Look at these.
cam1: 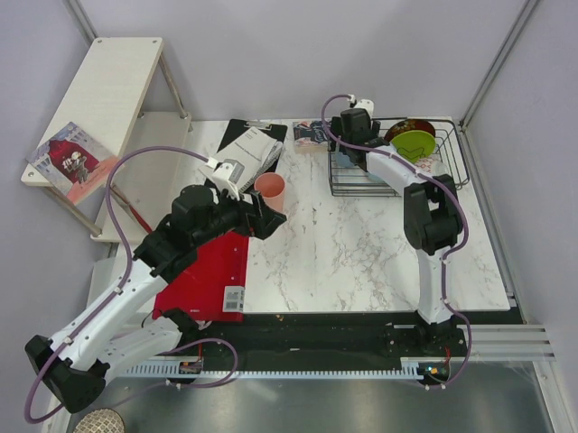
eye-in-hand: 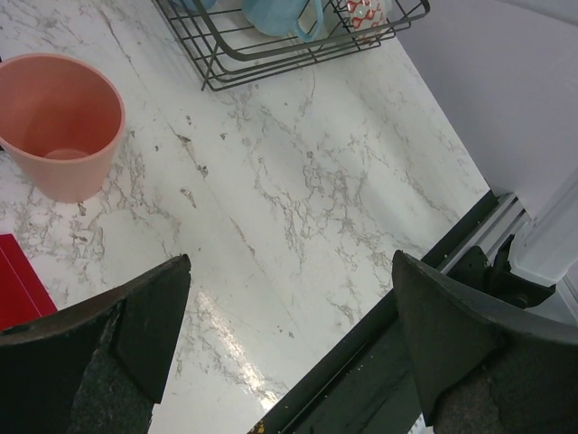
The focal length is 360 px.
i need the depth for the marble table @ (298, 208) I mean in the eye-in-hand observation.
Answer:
~47.5cm
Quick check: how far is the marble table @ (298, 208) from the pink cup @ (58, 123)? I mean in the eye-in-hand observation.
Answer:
~27.9cm
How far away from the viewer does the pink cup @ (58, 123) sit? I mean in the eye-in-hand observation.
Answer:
~31.9cm
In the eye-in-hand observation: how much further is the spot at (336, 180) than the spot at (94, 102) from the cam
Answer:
~22.5cm
